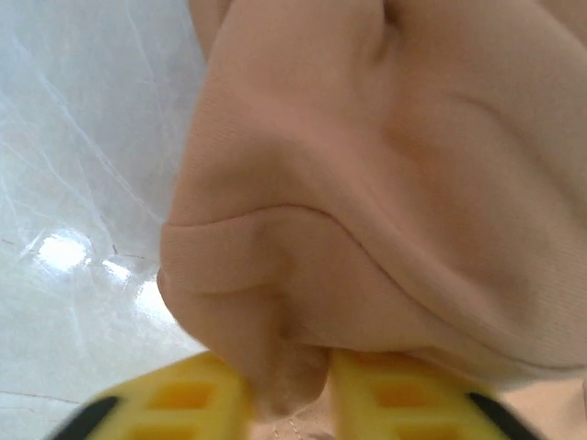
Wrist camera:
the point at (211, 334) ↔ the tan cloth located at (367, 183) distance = 4.6 cm
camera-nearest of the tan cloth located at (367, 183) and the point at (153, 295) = The tan cloth located at (367, 183)
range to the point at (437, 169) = 7.8 cm
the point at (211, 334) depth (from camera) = 7.6 cm
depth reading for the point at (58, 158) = 9.0 cm
